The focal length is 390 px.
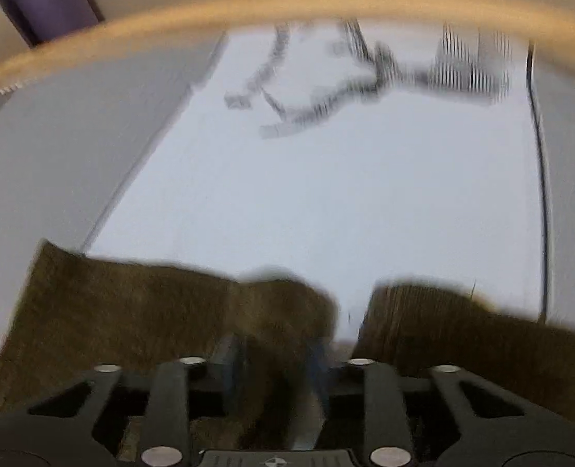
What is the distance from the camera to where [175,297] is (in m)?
0.20

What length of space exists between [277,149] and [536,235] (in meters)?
0.19

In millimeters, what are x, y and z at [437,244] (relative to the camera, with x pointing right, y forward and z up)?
(84, 207, -5)

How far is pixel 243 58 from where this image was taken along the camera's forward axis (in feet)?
1.21

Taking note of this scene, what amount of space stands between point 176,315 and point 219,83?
250 millimetres

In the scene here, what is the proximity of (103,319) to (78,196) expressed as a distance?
0.17 m

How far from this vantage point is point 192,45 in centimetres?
42.5

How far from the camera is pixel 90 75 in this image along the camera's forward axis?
1.593 ft

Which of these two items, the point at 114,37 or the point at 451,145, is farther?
the point at 114,37

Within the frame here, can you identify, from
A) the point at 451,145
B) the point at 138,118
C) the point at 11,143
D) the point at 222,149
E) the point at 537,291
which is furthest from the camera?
the point at 11,143

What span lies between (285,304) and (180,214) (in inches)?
5.40

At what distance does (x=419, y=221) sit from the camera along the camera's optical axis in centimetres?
21.8

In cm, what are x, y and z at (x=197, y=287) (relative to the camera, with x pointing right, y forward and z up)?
(-4.6, 19.6, -2.7)

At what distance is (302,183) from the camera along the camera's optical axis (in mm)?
257

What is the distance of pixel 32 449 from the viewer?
0.05 meters

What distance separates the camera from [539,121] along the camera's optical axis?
0.769 feet

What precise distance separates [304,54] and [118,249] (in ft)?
0.80

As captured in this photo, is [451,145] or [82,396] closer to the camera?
[82,396]

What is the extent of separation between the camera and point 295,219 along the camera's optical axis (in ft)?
0.79

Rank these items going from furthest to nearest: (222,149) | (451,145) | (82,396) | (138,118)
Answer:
(138,118), (222,149), (451,145), (82,396)

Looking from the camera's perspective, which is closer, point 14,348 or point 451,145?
point 14,348

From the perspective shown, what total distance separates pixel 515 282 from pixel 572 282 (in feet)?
0.12

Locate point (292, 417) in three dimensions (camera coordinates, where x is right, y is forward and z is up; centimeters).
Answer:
(0.2, 14.5, -7.4)
